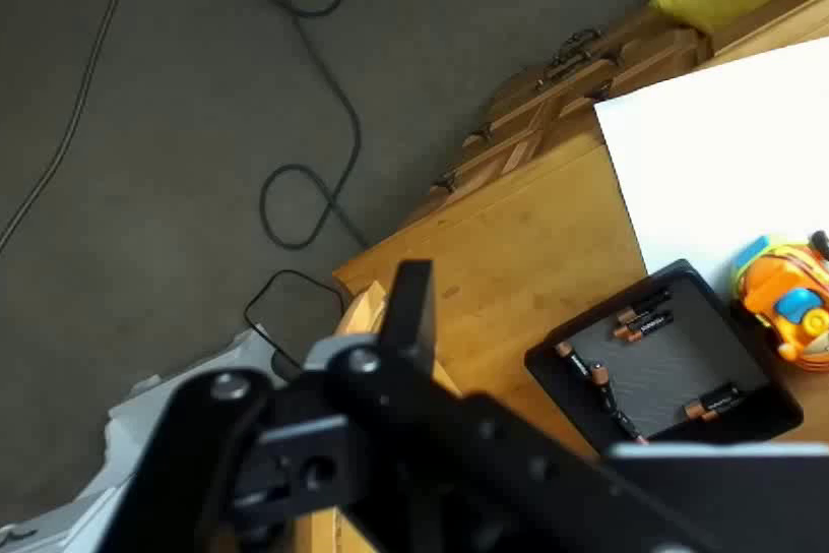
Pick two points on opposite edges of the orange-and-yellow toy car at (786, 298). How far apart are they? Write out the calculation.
Actual span ≈ 9.6 cm
Opposite edges: (786, 242), (787, 360)
Apparent span = √((787 - 786)² + (360 - 242)²) = 118 px
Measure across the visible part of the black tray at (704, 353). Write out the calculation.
Actual span ≈ 17.7 cm
Opposite edges: (579, 430), (758, 331)
Apparent span = √((758 - 579)² + (430 - 331)²) = 205 px
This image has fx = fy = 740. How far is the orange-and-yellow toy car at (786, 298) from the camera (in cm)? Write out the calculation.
Distance = focal length · actual span / apparent span = 740 · 9.6 / 118 = 60.2 cm
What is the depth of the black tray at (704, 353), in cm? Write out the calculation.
Distance = focal length · actual span / apparent span = 740 · 17.7 / 205 = 63.9 cm
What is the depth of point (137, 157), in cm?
171.0
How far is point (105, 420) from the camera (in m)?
2.10
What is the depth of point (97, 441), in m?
2.14
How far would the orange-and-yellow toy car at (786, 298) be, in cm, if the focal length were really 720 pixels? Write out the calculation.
Distance = focal length · actual span / apparent span = 720 · 9.6 / 118 = 58.6 cm
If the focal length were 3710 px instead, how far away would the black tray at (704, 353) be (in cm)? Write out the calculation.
Distance = focal length · actual span / apparent span = 3710 · 17.7 / 205 = 320.3 cm
